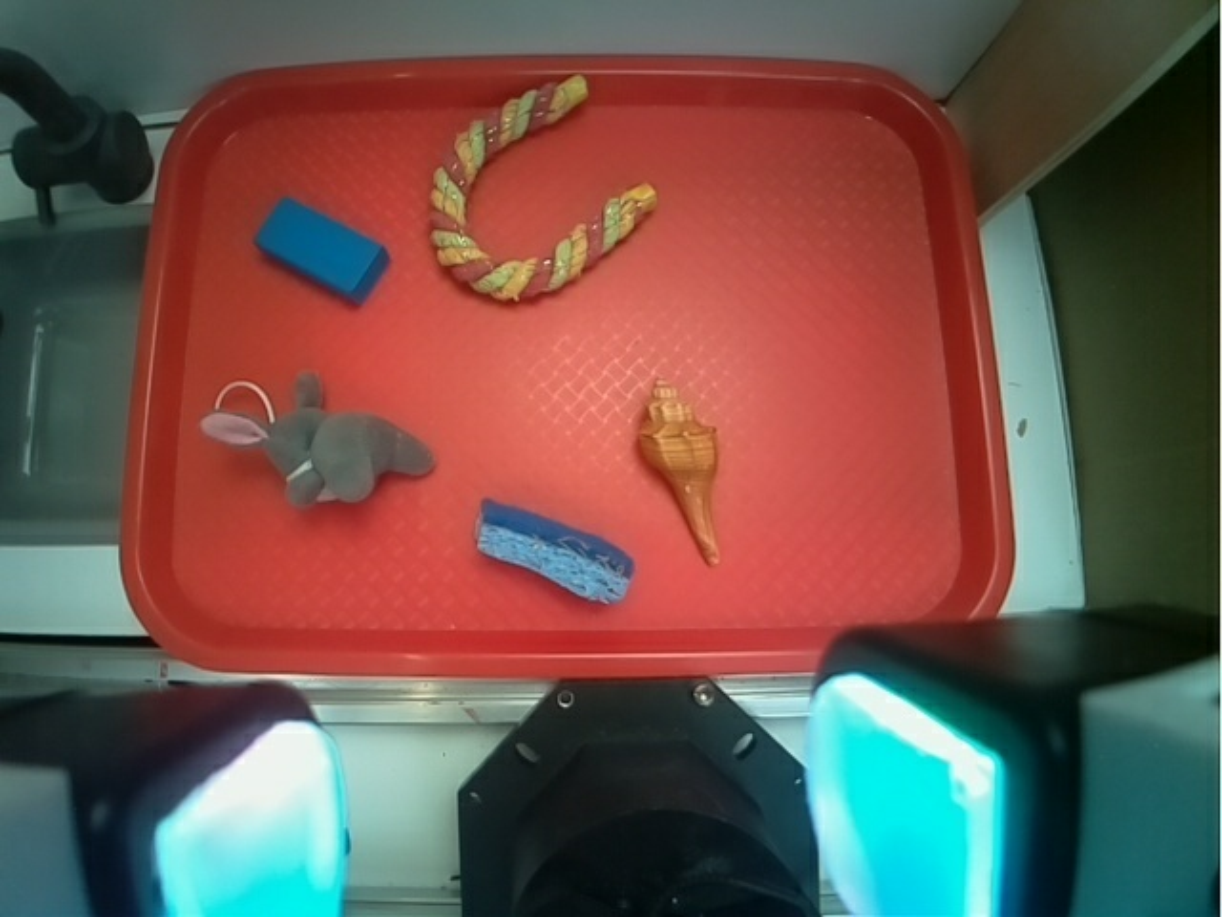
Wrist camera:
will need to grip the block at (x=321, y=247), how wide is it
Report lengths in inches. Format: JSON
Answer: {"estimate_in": 1.2}
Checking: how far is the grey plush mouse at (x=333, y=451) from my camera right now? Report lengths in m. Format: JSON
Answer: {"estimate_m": 0.260}
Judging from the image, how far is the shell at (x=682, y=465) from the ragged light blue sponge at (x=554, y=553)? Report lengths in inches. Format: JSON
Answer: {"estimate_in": 2.7}
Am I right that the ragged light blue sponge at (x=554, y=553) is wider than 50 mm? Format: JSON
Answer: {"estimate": false}
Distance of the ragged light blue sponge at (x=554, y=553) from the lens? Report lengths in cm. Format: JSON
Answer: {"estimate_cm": 26.5}
